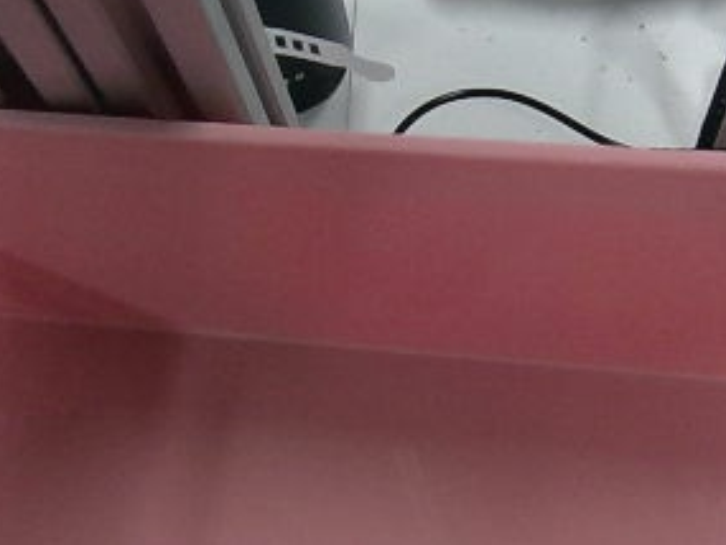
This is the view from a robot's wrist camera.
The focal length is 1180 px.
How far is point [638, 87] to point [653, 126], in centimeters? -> It comes to 2.0 cm.
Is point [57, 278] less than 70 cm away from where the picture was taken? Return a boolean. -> True
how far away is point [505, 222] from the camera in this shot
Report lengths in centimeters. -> Roughly 25.9 cm from the viewpoint.
